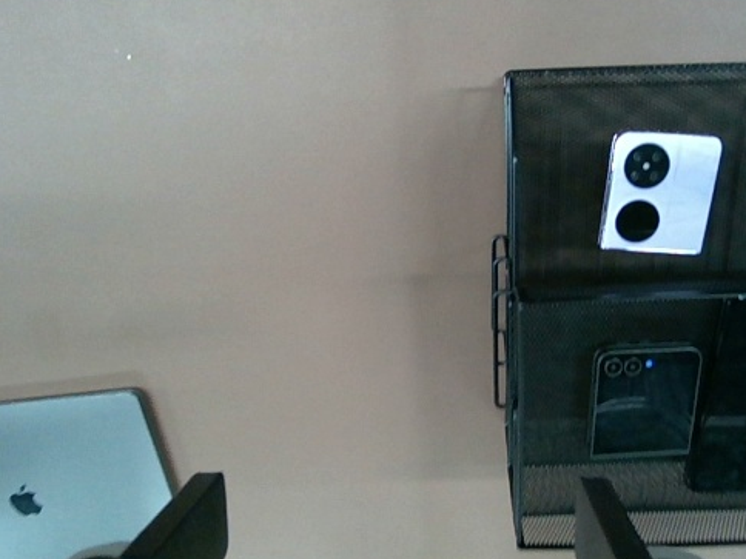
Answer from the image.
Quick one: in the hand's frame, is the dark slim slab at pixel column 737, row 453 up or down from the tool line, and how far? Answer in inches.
down by 3.8

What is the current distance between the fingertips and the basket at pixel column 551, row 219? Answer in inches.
14.7

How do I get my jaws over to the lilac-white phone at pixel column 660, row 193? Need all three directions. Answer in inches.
right by 6.4, then up by 3.4, then forward by 10.4

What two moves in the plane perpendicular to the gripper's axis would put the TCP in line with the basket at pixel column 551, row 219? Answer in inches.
right by 4.1, then up by 2.6

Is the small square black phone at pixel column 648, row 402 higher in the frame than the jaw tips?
yes

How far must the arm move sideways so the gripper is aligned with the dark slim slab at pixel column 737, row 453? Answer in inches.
right by 8.7

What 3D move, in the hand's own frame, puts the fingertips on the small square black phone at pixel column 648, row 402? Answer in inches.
right by 6.0, then down by 2.2, then forward by 9.4

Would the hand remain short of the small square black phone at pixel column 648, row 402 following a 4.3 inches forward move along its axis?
yes

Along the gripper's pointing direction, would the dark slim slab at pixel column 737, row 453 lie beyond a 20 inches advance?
no

